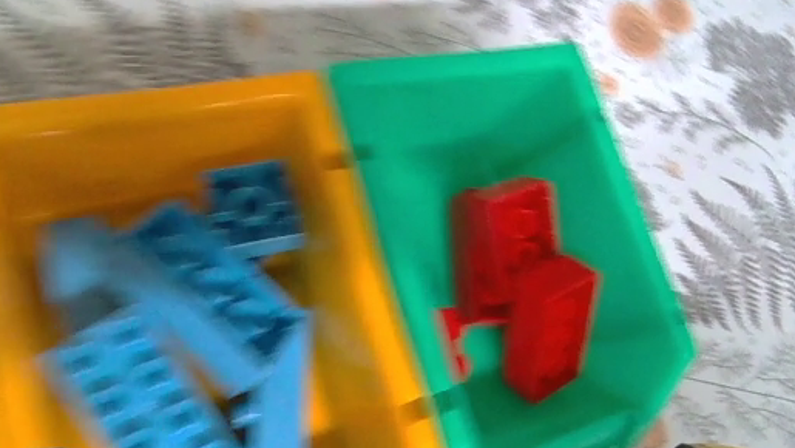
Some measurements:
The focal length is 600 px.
which is smaller irl, the green container at x=440, y=127 or the red lego at x=547, y=331
The red lego
Look at the blue brick at x=235, y=320: is the green container at x=440, y=127 to its left or its right in the photo?
Right
What horizontal direction, left or right, takes the green container at x=440, y=127 to the blue lego at x=252, y=204 in this picture?
Left
